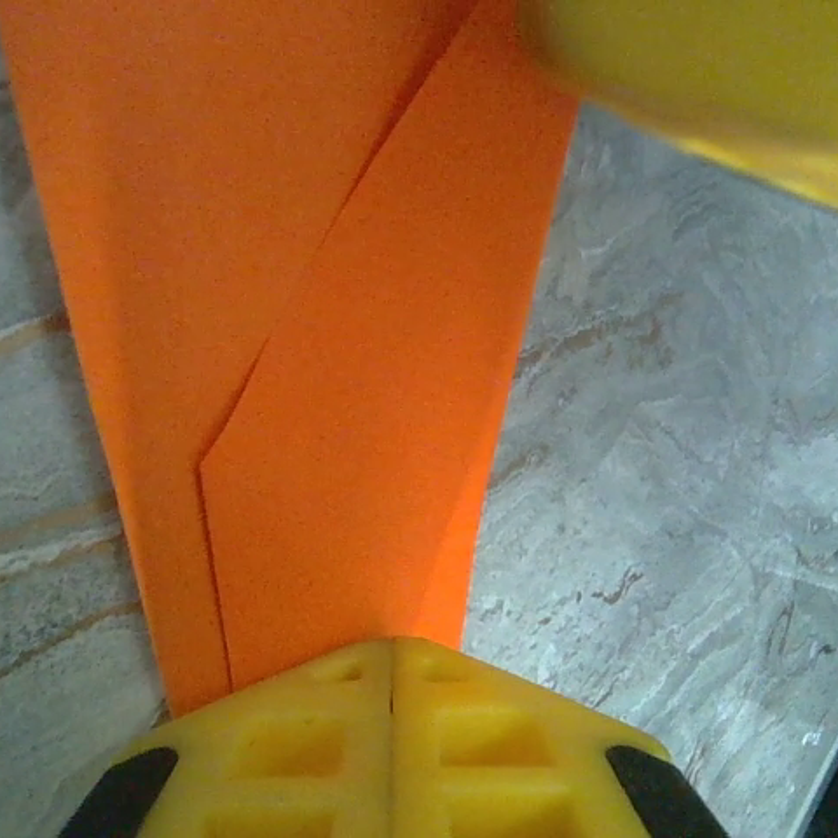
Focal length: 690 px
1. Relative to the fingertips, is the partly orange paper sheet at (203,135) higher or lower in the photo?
higher
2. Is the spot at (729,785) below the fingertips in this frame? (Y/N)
Y
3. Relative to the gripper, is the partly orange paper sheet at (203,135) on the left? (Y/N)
Y
